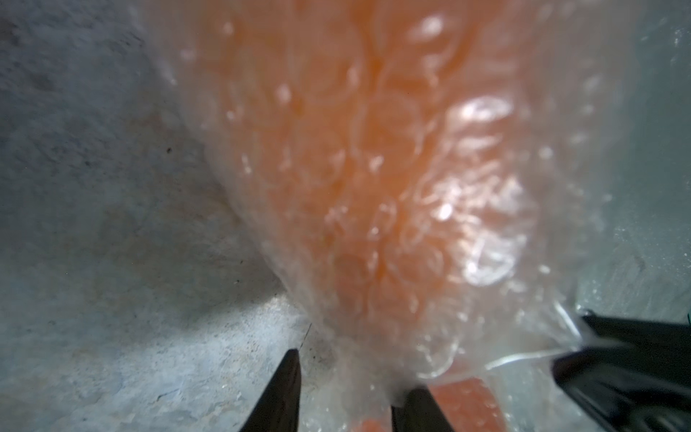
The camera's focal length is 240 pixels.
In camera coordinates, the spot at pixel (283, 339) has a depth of 4.9 in.
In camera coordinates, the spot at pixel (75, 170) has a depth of 3.2 in.
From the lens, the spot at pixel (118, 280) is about 3.6 in away.
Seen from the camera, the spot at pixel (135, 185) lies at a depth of 3.5 in.
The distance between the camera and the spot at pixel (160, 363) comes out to 4.1 in.
